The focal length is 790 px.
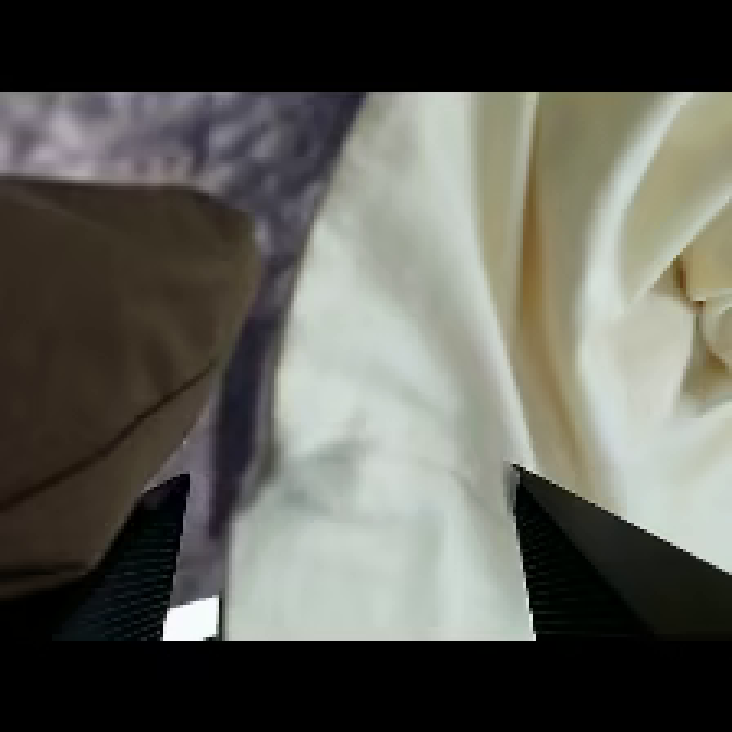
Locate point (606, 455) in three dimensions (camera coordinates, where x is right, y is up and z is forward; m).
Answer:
(0.084, -0.025, 0.249)

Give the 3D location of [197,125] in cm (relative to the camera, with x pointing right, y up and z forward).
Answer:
(-2.6, 4.6, 14.3)

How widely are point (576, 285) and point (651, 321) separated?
5.0cm

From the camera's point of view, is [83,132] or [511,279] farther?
[511,279]

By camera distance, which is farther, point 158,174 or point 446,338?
point 446,338

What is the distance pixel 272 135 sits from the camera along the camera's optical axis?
0.152 meters

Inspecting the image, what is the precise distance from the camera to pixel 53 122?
0.131 metres

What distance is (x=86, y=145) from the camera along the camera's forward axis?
13.4cm

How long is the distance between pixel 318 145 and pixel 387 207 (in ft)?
0.076

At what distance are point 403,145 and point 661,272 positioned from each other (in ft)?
0.341

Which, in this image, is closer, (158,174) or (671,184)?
(158,174)

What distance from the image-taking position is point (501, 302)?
0.205 meters

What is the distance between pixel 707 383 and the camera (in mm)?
273

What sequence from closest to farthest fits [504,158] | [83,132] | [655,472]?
1. [83,132]
2. [504,158]
3. [655,472]

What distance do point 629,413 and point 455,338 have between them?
0.290 ft

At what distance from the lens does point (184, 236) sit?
149 millimetres

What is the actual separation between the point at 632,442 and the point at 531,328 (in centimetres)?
7.2

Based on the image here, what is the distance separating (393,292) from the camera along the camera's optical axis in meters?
0.185

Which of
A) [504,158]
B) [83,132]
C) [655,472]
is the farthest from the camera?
[655,472]

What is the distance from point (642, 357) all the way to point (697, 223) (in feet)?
0.147

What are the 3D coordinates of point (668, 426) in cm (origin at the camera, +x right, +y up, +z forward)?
(11.3, -1.7, 27.0)

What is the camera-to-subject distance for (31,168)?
0.431 ft

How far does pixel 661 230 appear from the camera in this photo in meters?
0.225
